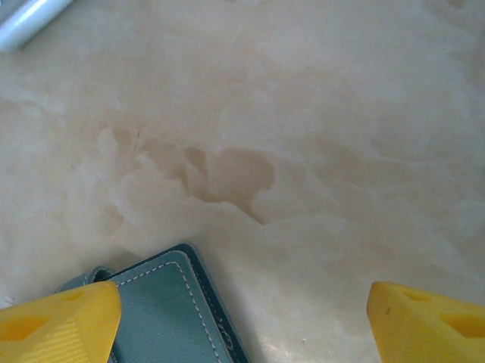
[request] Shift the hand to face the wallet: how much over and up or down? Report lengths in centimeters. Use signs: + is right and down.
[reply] [-2.6, 2.5]
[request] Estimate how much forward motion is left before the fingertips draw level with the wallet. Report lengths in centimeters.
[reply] 1.2
